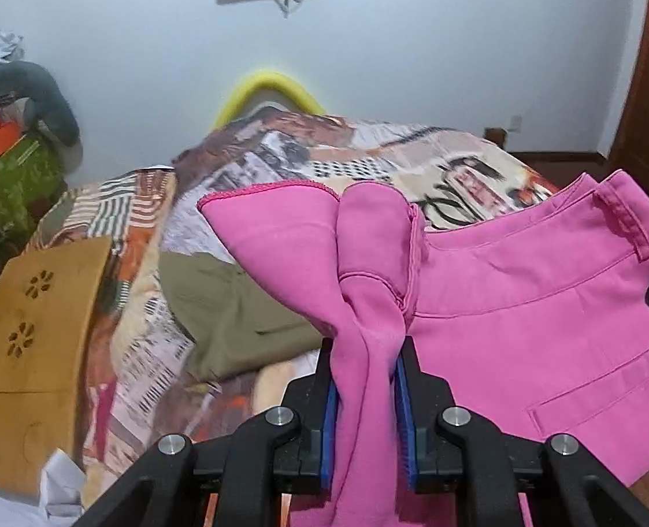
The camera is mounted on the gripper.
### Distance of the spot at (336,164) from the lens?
The spot at (336,164) sits about 63.1cm away.

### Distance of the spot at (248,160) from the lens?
The spot at (248,160) sits about 63.4cm away.

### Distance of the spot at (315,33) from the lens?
The spot at (315,33) sits about 119.4cm away.

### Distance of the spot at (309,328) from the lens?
The spot at (309,328) sits about 38.2cm away.

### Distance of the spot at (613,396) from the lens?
The spot at (613,396) sits about 11.4cm away.

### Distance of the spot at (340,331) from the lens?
The spot at (340,331) sits about 10.7cm away.

